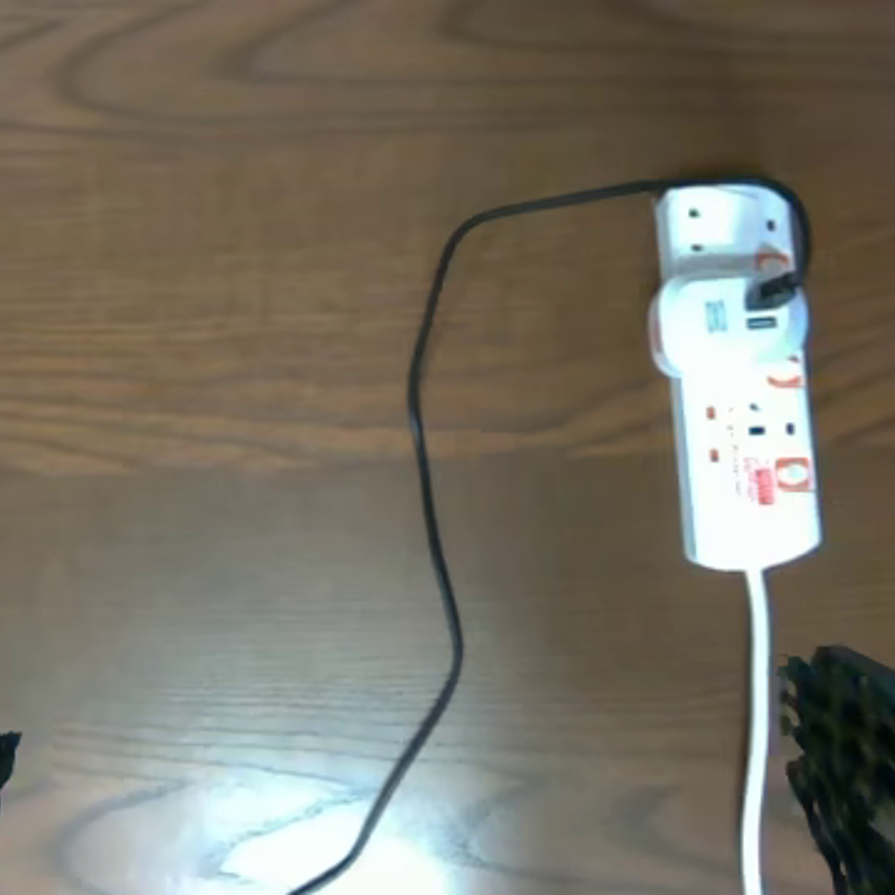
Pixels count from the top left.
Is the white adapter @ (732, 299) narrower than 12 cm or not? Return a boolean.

True

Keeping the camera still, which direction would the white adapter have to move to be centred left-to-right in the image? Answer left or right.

left

